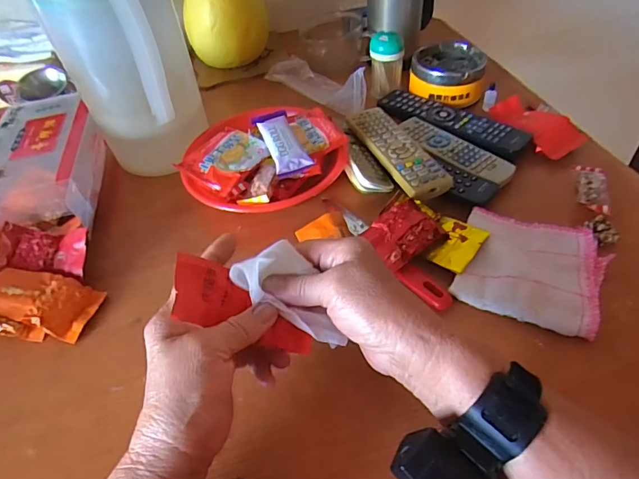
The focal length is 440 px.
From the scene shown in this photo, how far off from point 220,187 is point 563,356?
1.201ft

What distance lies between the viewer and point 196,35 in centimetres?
69.3

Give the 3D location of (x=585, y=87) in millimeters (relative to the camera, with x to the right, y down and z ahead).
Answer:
(734, -420, 1191)

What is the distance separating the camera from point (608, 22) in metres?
1.064

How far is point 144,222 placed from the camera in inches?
20.23

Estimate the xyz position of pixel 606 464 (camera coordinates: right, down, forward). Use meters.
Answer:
(0.157, 0.124, 0.237)

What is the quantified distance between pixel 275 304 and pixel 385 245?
14.5 cm

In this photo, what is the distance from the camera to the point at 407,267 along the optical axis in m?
0.423

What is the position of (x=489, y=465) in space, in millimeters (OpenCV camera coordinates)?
(101, 135, 260)

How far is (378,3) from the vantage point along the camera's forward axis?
2.125 feet

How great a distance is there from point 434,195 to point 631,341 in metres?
0.216

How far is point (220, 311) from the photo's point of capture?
1.068 ft

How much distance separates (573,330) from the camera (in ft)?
1.181

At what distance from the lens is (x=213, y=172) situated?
48.5cm

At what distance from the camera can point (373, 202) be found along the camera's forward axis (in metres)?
0.501

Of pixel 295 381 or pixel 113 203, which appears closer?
pixel 295 381

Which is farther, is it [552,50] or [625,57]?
[625,57]

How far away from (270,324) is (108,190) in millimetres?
357

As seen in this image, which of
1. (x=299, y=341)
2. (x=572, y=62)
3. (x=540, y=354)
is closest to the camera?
(x=299, y=341)

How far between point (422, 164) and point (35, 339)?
417 millimetres

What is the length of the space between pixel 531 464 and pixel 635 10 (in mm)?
1272

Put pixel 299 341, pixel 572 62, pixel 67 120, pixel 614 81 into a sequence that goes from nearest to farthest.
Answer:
1. pixel 299 341
2. pixel 67 120
3. pixel 572 62
4. pixel 614 81
